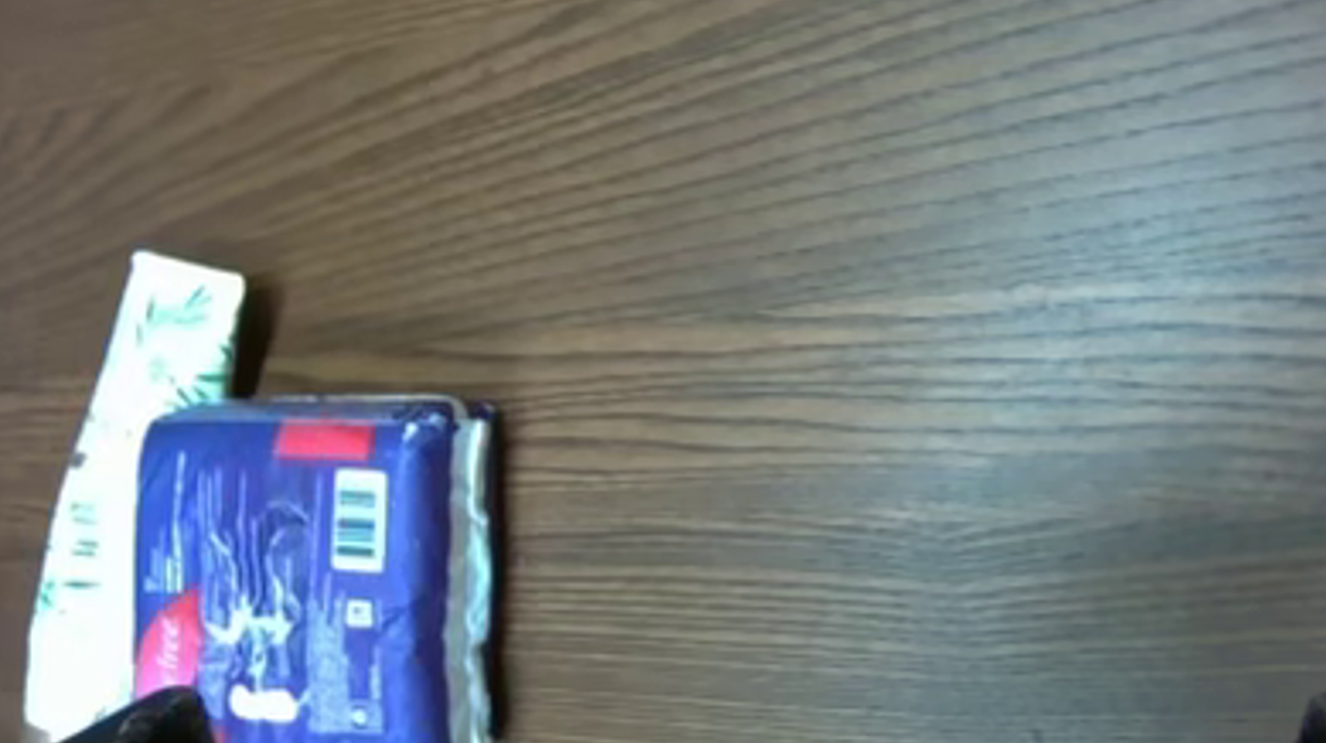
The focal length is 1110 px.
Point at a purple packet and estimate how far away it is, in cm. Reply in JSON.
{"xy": [315, 509], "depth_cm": 37.2}
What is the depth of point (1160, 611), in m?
0.33
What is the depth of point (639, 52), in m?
0.40
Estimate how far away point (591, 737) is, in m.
0.40
